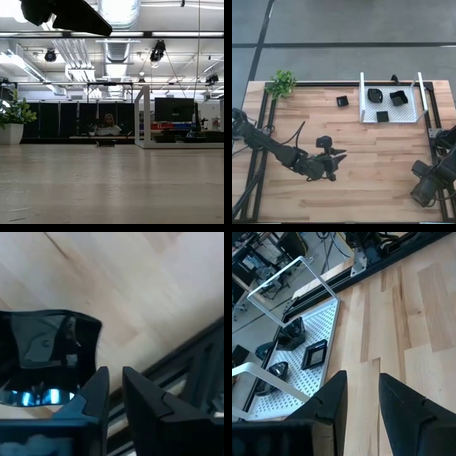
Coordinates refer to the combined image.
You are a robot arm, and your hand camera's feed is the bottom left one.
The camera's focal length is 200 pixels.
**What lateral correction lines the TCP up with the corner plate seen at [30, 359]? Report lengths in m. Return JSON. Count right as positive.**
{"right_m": -0.075}

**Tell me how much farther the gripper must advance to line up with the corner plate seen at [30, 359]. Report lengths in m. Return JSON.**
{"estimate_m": 0.073}

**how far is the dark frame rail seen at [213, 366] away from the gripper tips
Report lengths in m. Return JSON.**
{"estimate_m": 0.096}

